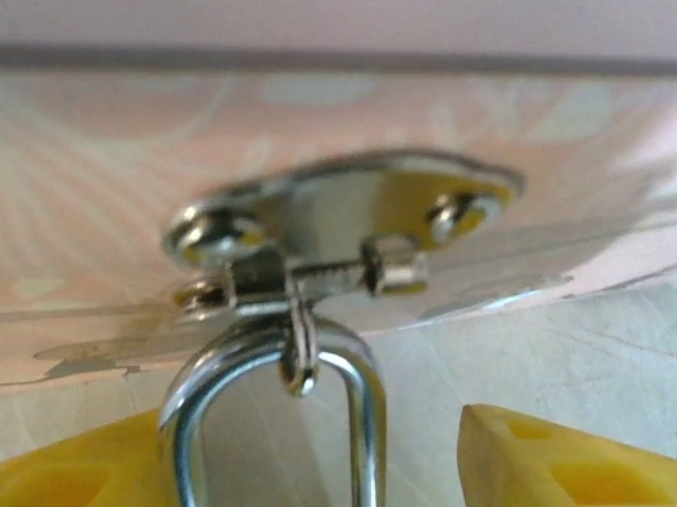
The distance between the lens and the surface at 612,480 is 7.2cm.
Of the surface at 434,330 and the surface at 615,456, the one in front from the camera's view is the surface at 615,456.
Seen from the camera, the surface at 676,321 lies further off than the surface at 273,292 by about 7.1cm.
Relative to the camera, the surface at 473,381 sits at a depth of 11.4cm.
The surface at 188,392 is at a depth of 7.2cm.
